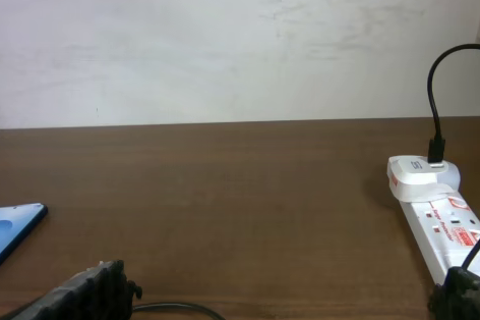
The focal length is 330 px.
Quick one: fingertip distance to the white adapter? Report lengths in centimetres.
28.2cm.
